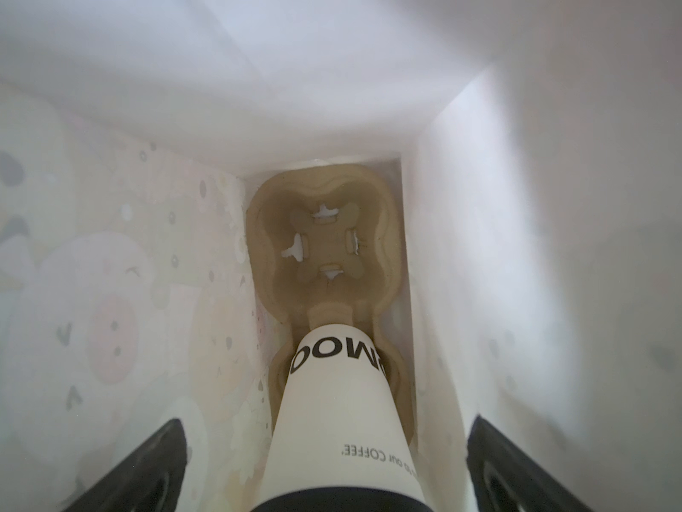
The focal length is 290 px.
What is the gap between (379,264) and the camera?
0.179 meters

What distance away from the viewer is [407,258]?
17.7 centimetres

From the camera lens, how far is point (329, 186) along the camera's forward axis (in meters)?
0.170

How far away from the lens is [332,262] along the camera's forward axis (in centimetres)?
19.8

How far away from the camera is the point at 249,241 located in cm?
18.4

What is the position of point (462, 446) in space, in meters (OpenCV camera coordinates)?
(0.057, 0.084, 0.134)

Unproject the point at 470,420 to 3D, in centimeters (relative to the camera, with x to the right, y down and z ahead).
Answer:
(5.7, 6.8, 12.6)

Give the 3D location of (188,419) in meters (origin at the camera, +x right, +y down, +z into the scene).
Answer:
(-0.069, 0.069, 0.122)

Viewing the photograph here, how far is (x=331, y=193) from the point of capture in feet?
0.575

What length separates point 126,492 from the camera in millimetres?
61

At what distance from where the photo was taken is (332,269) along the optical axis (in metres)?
0.198

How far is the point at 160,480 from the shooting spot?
7.3 centimetres
